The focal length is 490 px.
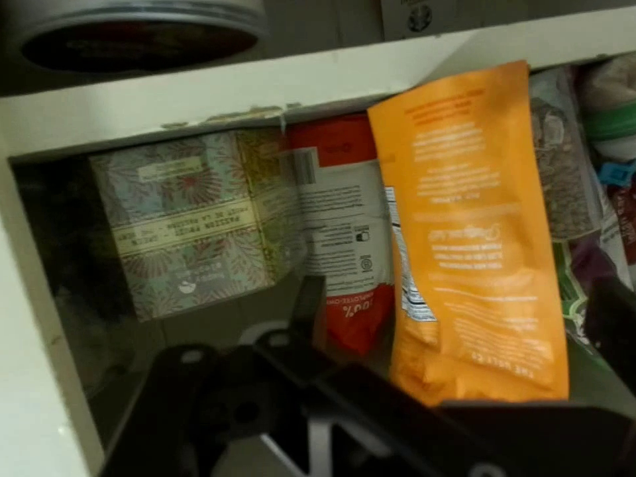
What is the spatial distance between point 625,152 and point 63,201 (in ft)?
1.017

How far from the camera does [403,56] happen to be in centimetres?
21.9

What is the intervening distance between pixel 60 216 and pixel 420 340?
207 millimetres

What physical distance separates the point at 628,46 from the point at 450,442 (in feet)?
0.806

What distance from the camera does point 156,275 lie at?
0.274 m

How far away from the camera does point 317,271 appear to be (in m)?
0.375

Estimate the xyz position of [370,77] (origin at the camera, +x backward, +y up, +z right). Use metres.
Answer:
(-0.218, 0.073, 0.024)

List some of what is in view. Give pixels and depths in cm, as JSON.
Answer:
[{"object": "red-and-white package", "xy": [348, 226], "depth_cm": 36.6}, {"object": "floral-patterned box", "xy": [186, 222], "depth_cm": 27.3}]

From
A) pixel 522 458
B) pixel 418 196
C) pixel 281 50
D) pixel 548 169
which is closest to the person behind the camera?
pixel 522 458

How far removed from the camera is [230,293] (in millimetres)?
286

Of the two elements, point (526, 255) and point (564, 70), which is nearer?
point (526, 255)

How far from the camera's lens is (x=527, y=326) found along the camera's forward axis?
0.662 ft

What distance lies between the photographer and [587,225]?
26.6 cm

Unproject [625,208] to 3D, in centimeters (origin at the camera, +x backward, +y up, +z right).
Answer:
(-30.6, 2.0, 20.4)

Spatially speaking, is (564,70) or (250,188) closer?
(564,70)

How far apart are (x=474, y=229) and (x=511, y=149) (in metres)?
0.037

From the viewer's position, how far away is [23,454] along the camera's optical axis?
0.201m

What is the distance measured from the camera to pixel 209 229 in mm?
277
